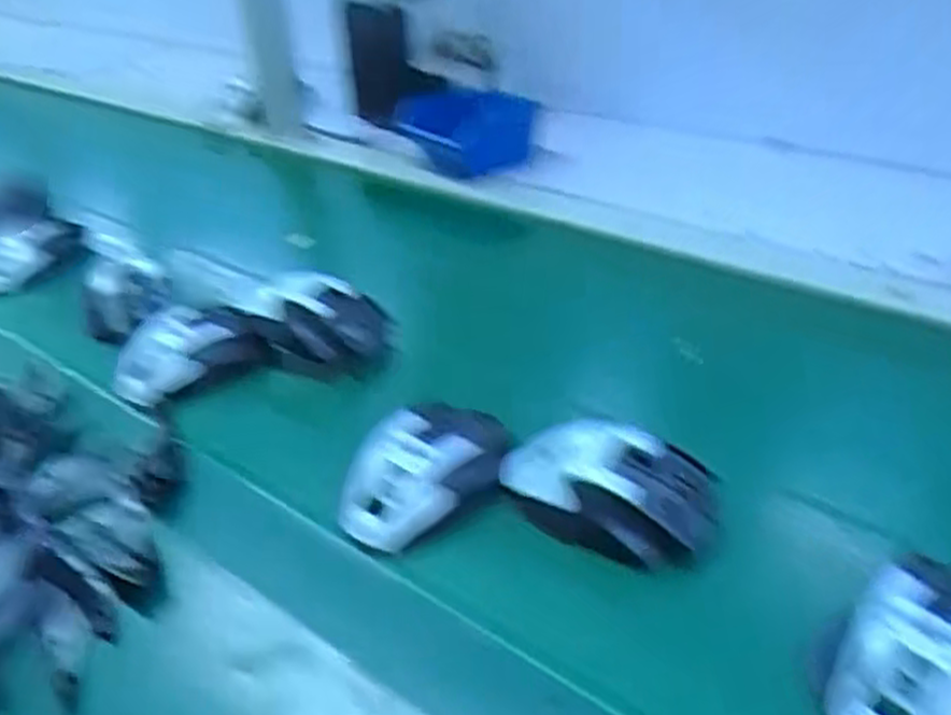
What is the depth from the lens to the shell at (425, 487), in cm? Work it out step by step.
Edges: (338, 526), (500, 422)
Real size across the line of sight ≈ 11.2 cm
Size in pixels = √((500 - 338)² + (526 - 422)²) = 193 px
Focal length ≈ 860 px
Distance from the camera = focal length · real size / size in pixels = 860 · 11.2 / 193 = 49.9 cm
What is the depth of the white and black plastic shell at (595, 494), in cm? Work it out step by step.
Edges: (504, 457), (715, 534)
Real size across the line of sight ≈ 12.4 cm
Size in pixels = √((715 - 504)² + (534 - 457)²) = 225 px
Distance from the camera = focal length · real size / size in pixels = 860 · 12.4 / 225 = 47.4 cm
